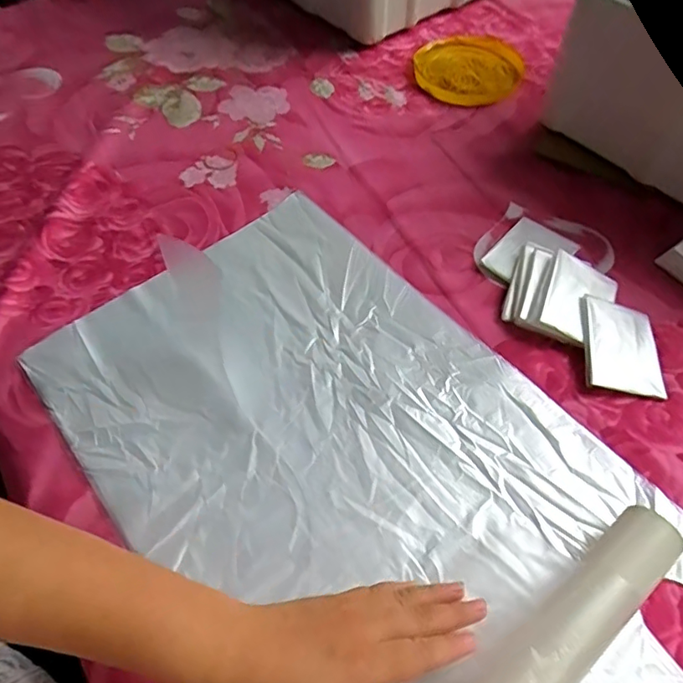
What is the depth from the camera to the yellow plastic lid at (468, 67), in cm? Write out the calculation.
Opposite edges: (413, 71), (525, 71)
True size across the line of sight ≈ 14.3 cm
Size in the image = 525 - 413 = 112 px
Focal length ≈ 540 px
Depth = focal length · true size / size in the image = 540 · 14.3 / 112 = 68.9 cm
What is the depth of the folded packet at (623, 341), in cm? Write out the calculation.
Opposite edges: (582, 298), (666, 399)
True size across the line of sight ≈ 10.7 cm
Size in the image = √((666 - 582)² + (399 - 298)²) = 131 px
Depth = focal length · true size / size in the image = 540 · 10.7 / 131 = 44.1 cm
